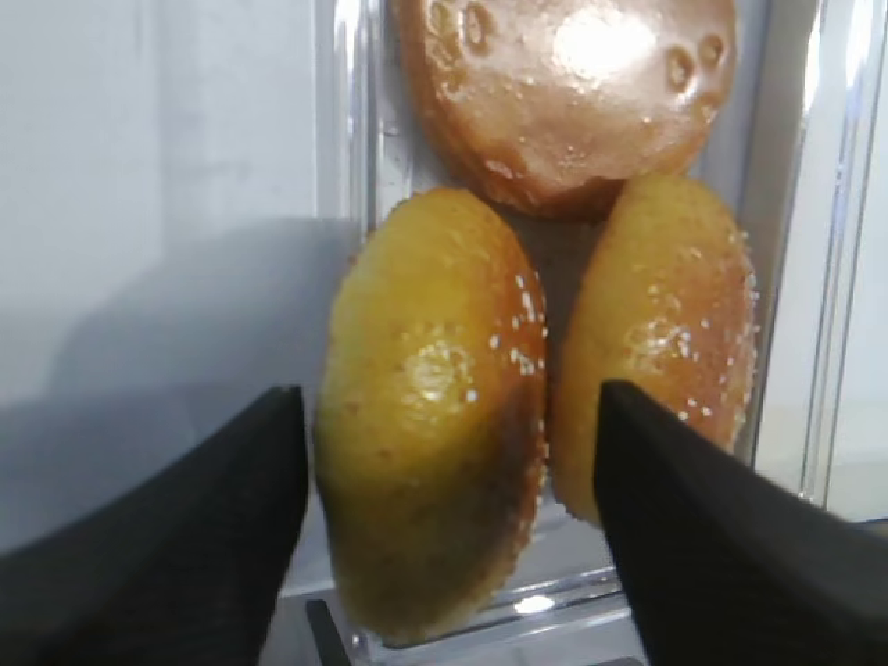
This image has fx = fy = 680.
Q: With y measured upward from the image's bottom edge, which of the sesame bun near (429, 415) or the plain brown bun near (569, 82) comes first when sorting by y descending?
A: the plain brown bun
Q: If the image is turned a quarter turn counterclockwise, does the sesame bun near (429, 415) end up higher or lower than the plain brown bun near (569, 82)?
A: lower
Q: Suppose a straight sweep across the picture passes the plain brown bun near (569, 82) and then the sesame bun near (429, 415). Does it end on the right or left side?
A: left
